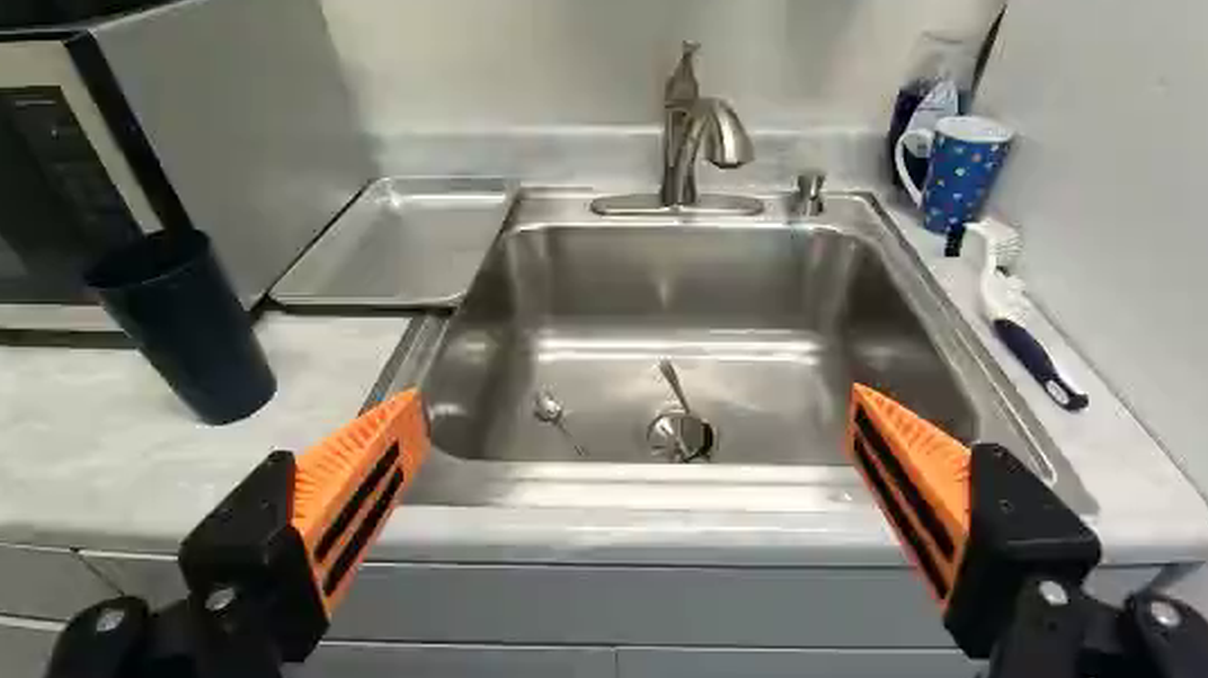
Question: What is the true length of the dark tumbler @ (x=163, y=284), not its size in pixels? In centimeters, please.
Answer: 16.9

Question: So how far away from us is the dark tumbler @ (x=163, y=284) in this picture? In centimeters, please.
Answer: 39.0

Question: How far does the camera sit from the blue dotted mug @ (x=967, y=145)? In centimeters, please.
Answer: 63.2

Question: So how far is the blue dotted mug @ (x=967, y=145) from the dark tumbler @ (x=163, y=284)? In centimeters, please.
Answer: 80.2

